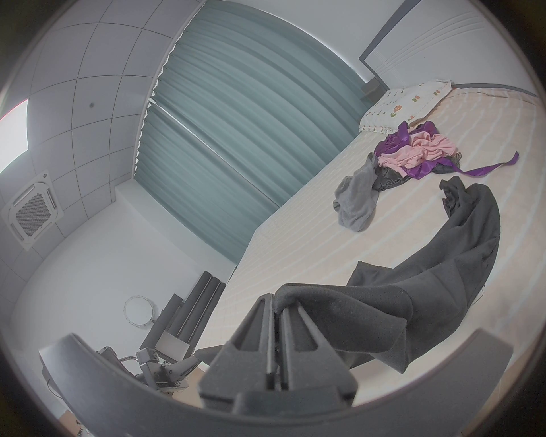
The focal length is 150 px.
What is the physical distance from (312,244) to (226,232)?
2.07 meters

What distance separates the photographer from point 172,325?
1585 millimetres

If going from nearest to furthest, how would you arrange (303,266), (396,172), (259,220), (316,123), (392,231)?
(392,231)
(396,172)
(303,266)
(316,123)
(259,220)

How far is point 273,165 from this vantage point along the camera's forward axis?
166.1 centimetres

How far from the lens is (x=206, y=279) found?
2383mm

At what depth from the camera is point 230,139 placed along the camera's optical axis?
62.57 inches

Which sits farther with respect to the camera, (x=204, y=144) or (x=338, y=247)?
(x=204, y=144)

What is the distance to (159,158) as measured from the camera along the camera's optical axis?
1926mm

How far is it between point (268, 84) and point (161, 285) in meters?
3.24

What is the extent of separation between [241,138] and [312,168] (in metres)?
0.89

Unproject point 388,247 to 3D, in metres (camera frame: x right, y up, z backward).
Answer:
(0.287, -0.071, -0.302)

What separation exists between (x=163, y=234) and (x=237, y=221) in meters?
1.42

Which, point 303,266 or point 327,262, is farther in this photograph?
point 303,266

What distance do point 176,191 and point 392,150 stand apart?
9.002 ft

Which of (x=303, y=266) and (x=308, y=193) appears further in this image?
(x=308, y=193)

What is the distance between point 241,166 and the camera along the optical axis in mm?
1745

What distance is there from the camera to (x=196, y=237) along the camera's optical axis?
8.726ft

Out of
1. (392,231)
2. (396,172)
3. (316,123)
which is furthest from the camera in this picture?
(316,123)

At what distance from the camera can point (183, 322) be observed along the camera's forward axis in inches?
67.70

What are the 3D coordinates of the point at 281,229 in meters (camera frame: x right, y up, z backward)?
(0.068, -0.075, -1.049)

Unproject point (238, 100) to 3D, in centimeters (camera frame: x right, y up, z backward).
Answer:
(-36.8, 129.4, -131.9)

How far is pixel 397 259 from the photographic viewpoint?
0.26 metres

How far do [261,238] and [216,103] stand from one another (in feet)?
5.25
